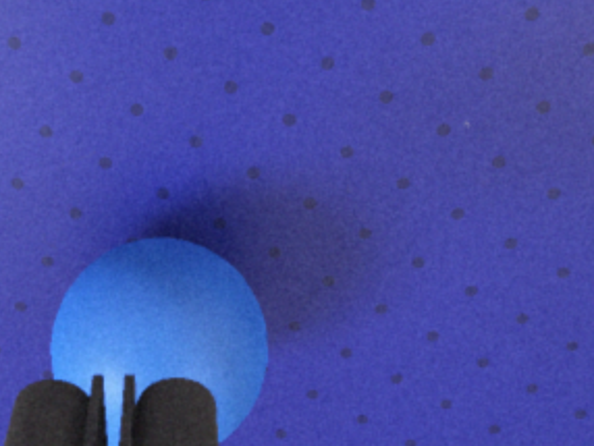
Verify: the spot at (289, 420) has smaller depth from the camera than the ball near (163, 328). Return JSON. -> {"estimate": false}
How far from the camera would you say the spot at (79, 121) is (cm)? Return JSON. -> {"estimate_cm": 16.2}
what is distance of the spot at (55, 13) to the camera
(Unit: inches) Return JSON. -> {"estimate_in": 5.9}
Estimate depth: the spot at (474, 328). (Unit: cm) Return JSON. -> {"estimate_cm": 19.4}
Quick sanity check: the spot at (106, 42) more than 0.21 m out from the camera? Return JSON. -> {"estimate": false}
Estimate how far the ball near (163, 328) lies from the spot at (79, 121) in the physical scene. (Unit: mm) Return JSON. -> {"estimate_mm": 48}
